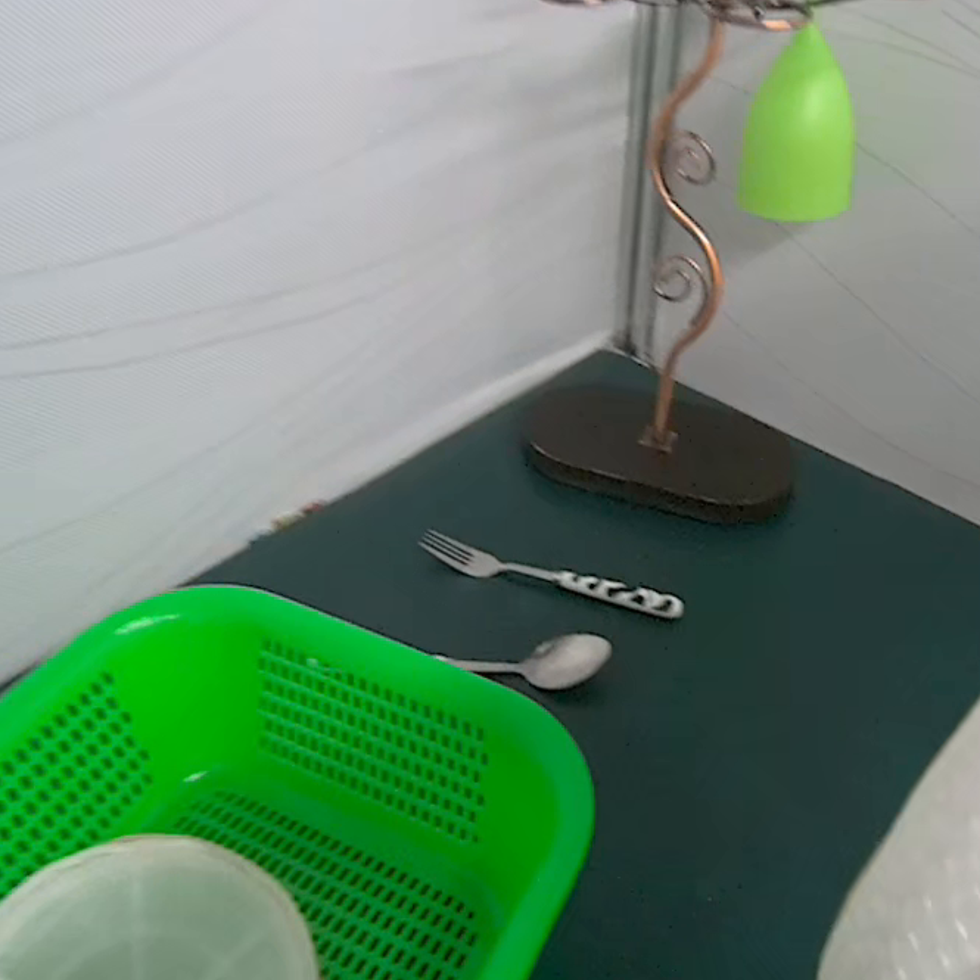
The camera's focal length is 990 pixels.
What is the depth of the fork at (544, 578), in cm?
67.8
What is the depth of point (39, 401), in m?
0.55
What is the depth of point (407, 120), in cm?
67.4
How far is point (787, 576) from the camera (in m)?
0.69
